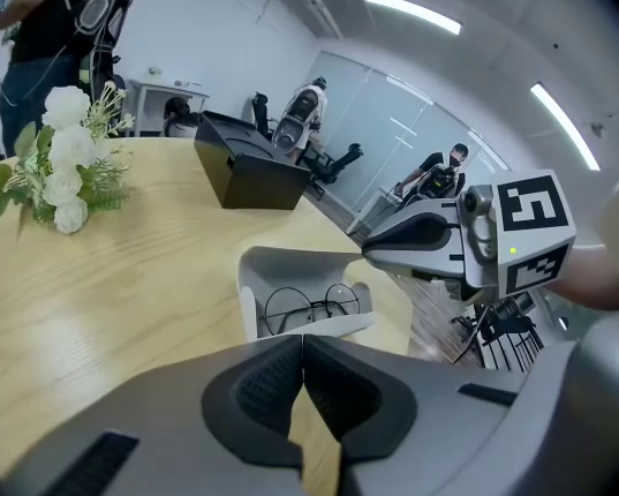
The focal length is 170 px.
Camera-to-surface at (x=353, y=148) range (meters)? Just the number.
2.49

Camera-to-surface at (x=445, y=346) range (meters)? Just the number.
1.80

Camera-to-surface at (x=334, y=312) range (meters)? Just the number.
0.20

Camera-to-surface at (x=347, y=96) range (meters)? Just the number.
2.66

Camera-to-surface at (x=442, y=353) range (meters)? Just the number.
1.67

